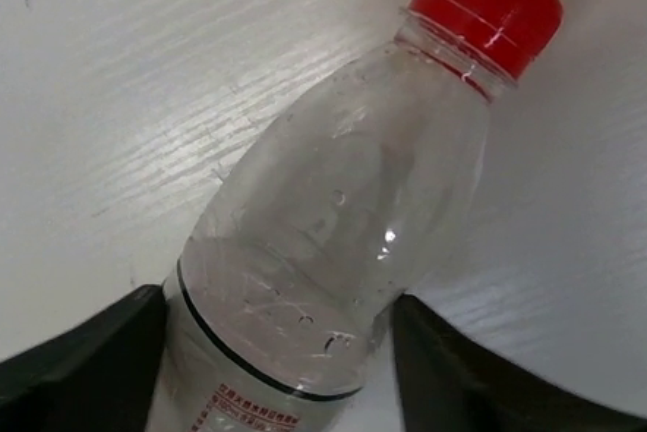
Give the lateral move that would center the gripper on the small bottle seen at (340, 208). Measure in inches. 0.6 inches to the right
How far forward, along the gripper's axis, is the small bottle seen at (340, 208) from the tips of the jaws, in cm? 0.9 centimeters
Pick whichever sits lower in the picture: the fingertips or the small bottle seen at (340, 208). the fingertips
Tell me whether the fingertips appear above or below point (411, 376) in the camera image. above
